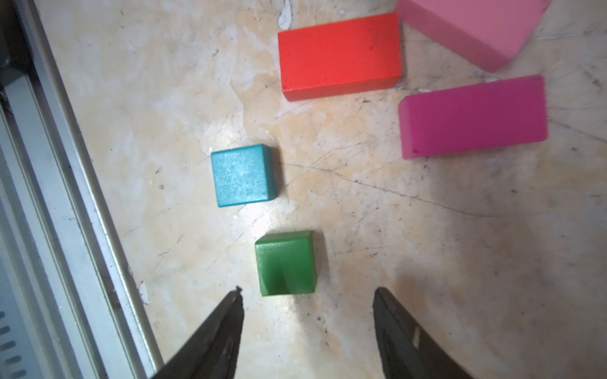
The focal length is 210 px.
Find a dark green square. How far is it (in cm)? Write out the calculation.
Position in the image: (285, 262)
Edges: (257, 266), (315, 261)
Apparent size = √((315 − 257)² + (266 − 261)²) = 58 px
Actual size ≈ 3.2 cm
Depth = focal length × actual size / apparent size = 210 × 3.2 / 58 = 11.6 cm
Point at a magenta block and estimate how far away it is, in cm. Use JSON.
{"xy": [473, 117], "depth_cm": 10.2}
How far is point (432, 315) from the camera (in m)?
0.121
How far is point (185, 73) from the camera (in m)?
0.136
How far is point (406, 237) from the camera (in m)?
0.122
